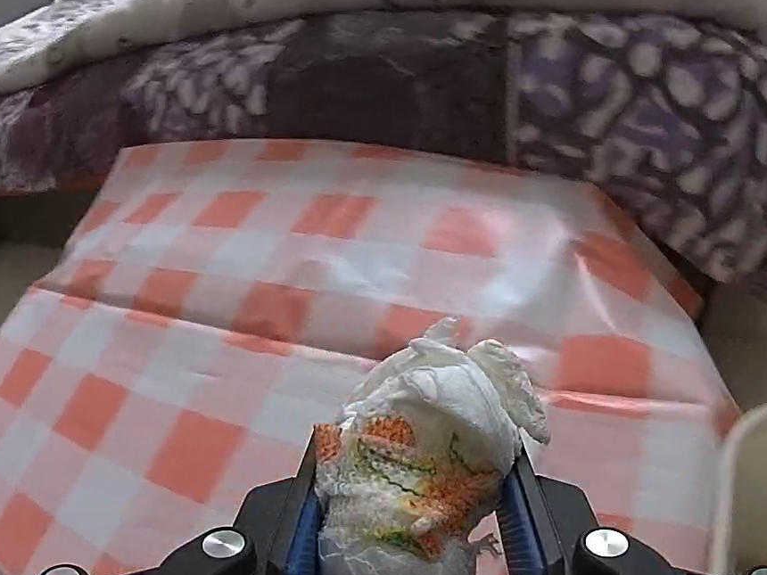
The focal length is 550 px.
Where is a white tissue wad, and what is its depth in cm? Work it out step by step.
Pixel: (420, 449)
Endpoints: (316, 452), (478, 522)
Size in pixels = √((478 - 316)² + (522 - 452)²) = 176 px
Physical size ≈ 3.3 cm
Distance = focal length · physical size / size in pixels = 550 · 3.3 / 176 = 10.3 cm
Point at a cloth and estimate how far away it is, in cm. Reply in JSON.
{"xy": [227, 289], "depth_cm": 40.9}
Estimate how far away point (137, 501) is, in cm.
30.1
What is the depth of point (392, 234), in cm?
42.1
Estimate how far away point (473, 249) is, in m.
0.40
